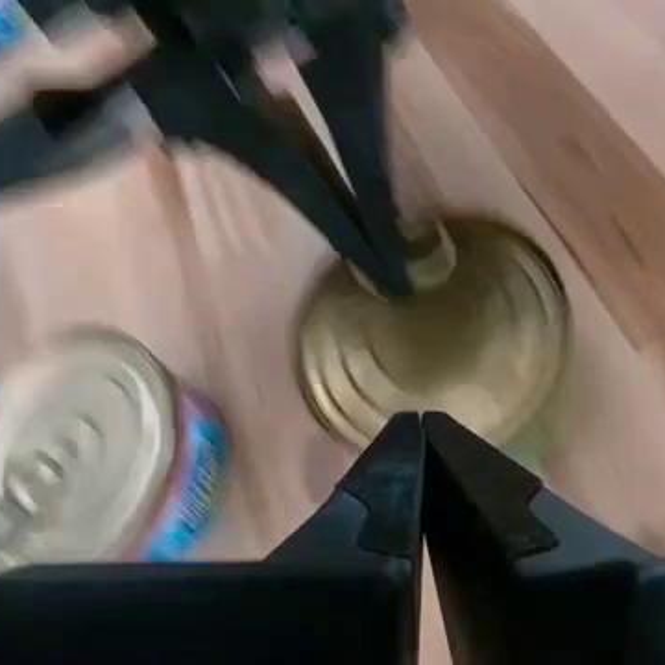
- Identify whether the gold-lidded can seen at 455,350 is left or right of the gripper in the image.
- I'd say right.
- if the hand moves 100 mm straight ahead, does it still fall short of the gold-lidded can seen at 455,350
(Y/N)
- N
